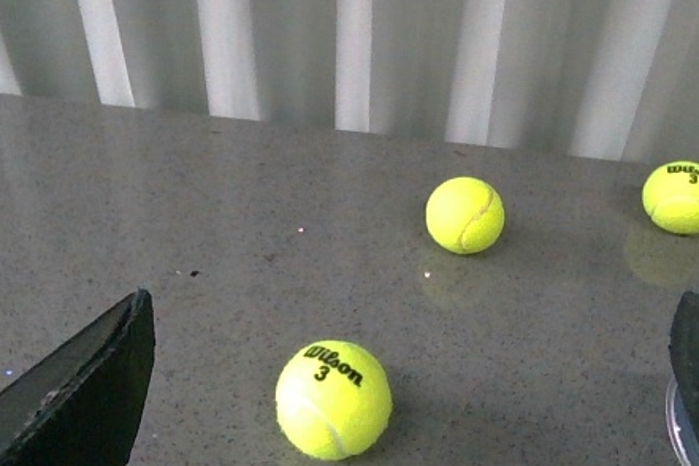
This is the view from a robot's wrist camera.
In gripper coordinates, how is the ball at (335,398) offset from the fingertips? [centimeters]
left: 1.7 centimeters, down: 20.6 centimeters, forward: 16.5 centimeters
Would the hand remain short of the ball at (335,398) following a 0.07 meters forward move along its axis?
yes
